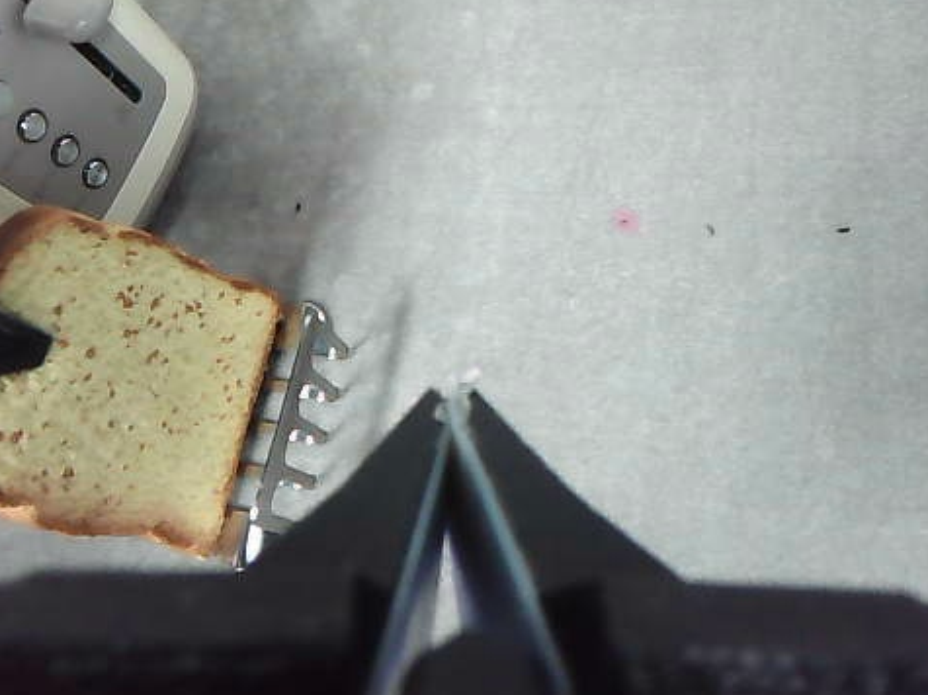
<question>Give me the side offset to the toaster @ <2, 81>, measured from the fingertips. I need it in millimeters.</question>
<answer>left: 170 millimeters</answer>
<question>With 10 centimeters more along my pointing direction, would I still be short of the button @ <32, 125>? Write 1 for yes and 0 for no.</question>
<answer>1</answer>
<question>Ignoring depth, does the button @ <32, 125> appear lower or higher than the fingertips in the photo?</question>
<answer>higher</answer>
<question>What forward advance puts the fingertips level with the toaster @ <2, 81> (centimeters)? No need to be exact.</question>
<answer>21 centimeters</answer>
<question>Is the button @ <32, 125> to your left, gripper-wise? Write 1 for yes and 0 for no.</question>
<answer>1</answer>
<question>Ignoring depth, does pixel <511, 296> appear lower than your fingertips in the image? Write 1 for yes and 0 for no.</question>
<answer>0</answer>
